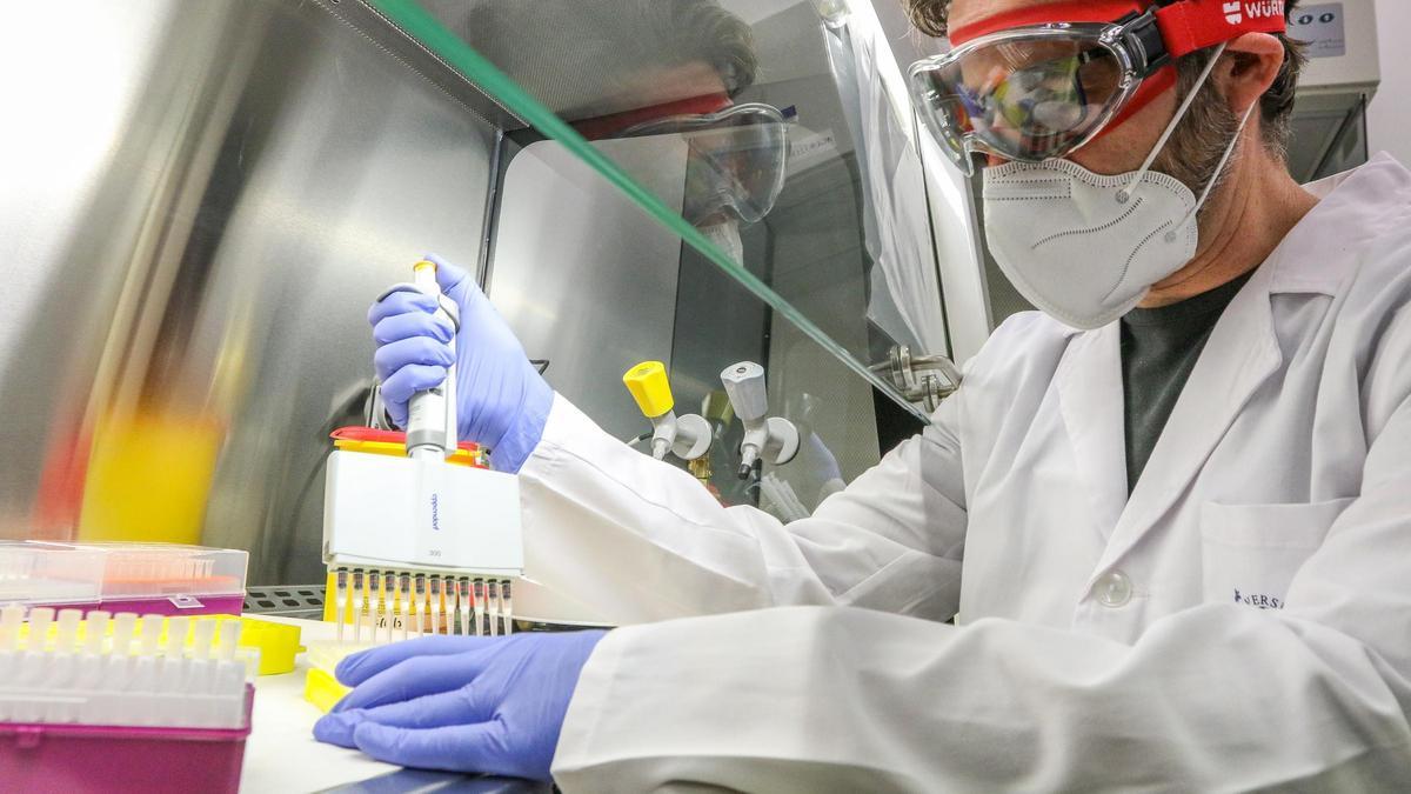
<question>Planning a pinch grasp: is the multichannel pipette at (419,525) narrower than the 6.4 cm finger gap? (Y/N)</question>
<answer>N</answer>
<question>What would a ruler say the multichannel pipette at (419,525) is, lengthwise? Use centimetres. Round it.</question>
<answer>25 cm</answer>
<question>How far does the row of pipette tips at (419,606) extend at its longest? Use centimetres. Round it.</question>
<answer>13 cm</answer>
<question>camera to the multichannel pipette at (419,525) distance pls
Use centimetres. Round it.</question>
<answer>72 cm</answer>
